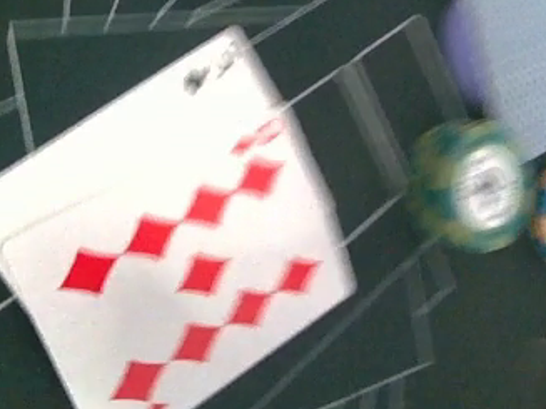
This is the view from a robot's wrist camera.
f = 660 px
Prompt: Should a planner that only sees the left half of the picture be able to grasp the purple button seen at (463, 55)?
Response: No

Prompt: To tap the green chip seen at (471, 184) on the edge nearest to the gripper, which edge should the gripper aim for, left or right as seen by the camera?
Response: Left

